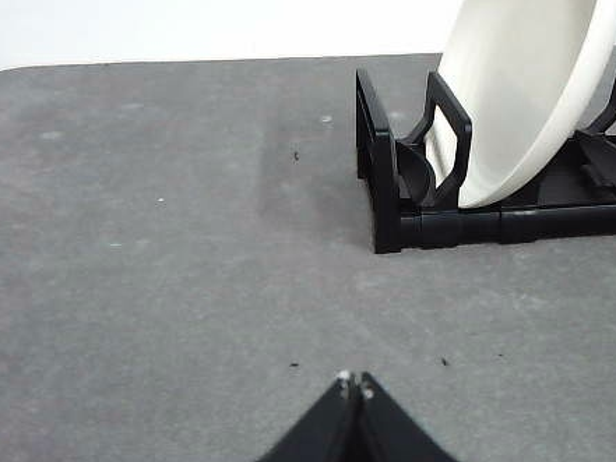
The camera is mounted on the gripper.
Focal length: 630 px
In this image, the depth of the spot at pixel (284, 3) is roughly 709 mm.
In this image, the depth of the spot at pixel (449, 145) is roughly 436 mm.
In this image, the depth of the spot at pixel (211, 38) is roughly 725 mm.
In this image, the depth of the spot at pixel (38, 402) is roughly 290 mm.
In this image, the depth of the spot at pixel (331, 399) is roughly 114 mm.
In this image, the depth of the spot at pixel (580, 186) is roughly 431 mm.
